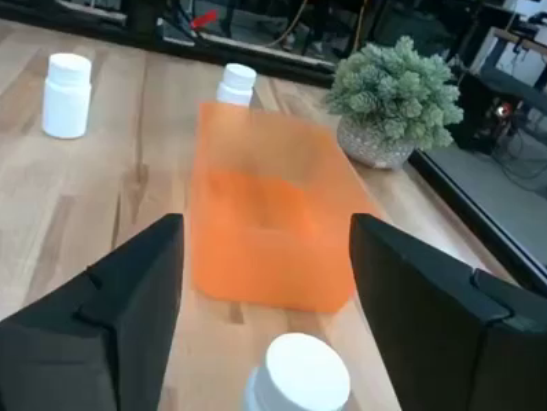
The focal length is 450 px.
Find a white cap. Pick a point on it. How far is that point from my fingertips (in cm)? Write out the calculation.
Where the fingertips would meet: pixel (277, 238), depth ≈ 10.9 cm
White cap: pixel (303, 381), depth ≈ 18.0 cm
Ahead = object depth - fingertip depth = 18.0 - 10.9 = 7.1 cm
Right of the fingertips ≈ 1.8 cm
Down from the fingertips ≈ 7.0 cm
Total distance = √(ahead² + right² + down²) = √(7.1² + 1.8² + 7.0²) = 10.1 cm
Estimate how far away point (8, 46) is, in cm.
57.7
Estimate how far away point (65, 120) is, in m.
0.414
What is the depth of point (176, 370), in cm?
25.0
